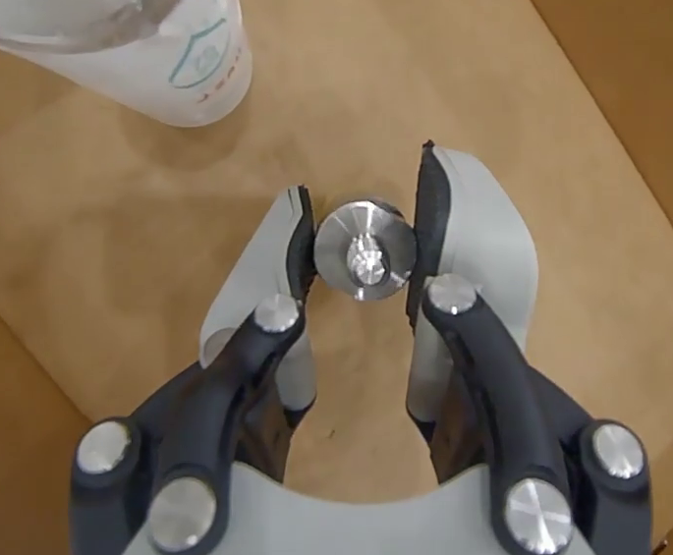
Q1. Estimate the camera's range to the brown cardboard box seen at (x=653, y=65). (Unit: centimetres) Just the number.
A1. 12.3

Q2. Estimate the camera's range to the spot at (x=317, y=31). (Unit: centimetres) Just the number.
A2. 14.3

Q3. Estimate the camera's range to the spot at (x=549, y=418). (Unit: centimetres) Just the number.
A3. 7.4

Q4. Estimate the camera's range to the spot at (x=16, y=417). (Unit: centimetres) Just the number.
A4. 13.8

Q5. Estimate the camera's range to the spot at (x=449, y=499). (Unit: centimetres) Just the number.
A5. 6.4

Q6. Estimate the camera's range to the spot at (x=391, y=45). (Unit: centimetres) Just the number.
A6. 14.5

